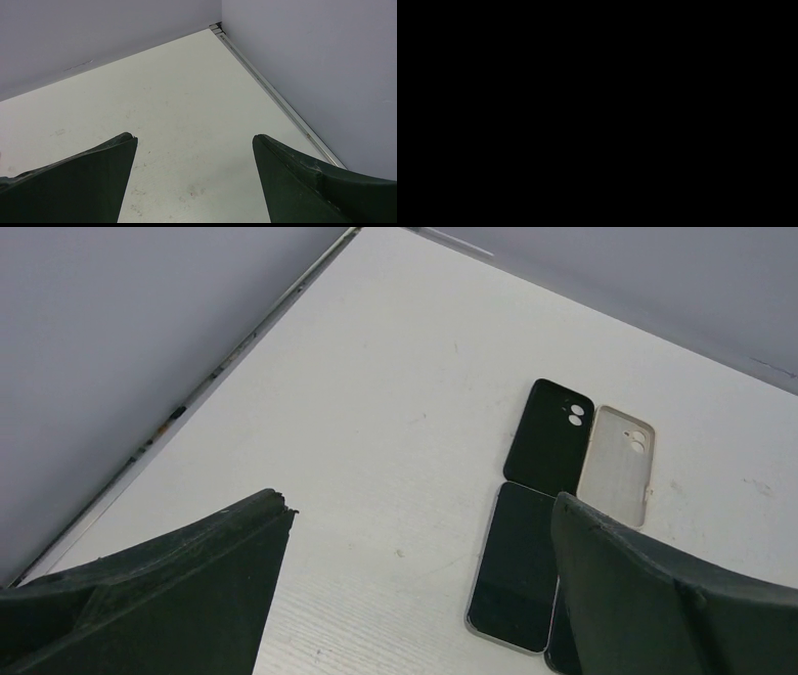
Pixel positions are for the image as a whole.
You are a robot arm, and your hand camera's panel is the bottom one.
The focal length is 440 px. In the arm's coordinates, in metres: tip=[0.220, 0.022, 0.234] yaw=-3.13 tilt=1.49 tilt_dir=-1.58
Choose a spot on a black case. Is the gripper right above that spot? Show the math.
Black case: at (551, 438)
Where the gripper would land: (359, 639)
Error right in the picture ≈ 0.183 m
Error up in the picture ≈ 0.211 m
Picture right, in the arm's axes = (cos(yaw), sin(yaw)) = (cos(-3.13), sin(-3.13)) = (-1.000, -0.012)
Picture up, in the arm's axes = (-sin(yaw), cos(yaw)) = (0.012, -1.000)
Move = error right × picture right + error up × picture up = 0.183 × (-1.000, -0.012) + 0.211 × (0.012, -1.000) = (-0.180, -0.213) m
Target = tip + move = (0.220, 0.022) + (-0.180, -0.213) = (0.040, -0.191) m
Distance to move = √((-0.180)² + (-0.213)²) = 0.279 m
Lined up (within 0.02 m)? 0.279 ≥ 0.02, so no
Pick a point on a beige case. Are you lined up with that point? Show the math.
Beige case: at (618, 463)
Where the gripper would land: (359, 639)
Error right in the picture ≈ 0.262 m
Error up in the picture ≈ 0.192 m
Picture right, in the arm's axes = (cos(yaw), sin(yaw)) = (cos(-3.13), sin(-3.13)) = (-1.000, -0.012)
Picture up, in the arm's axes = (-sin(yaw), cos(yaw)) = (0.012, -1.000)
Move = error right × picture right + error up × picture up = 0.262 × (-1.000, -0.012) + 0.192 × (0.012, -1.000) = (-0.260, -0.195) m
Target = tip + move = (0.220, 0.022) + (-0.260, -0.195) = (-0.040, -0.173) m
Distance to move = √((-0.260)² + (-0.195)²) = 0.325 m
Lined up (within 0.02 m)? 0.325 ≥ 0.02, so no
